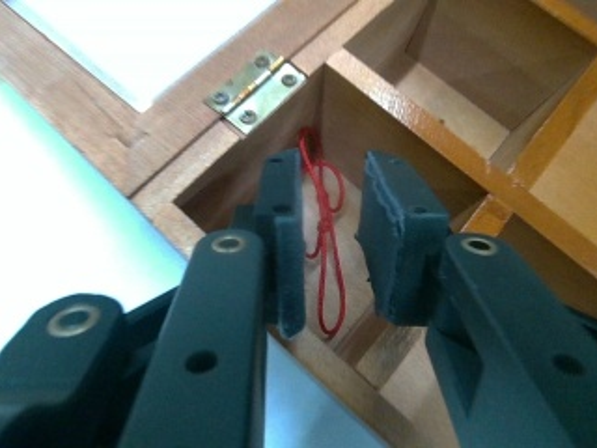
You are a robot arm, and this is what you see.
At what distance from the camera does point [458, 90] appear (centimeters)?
16.9 cm

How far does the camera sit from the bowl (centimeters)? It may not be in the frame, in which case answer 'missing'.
missing

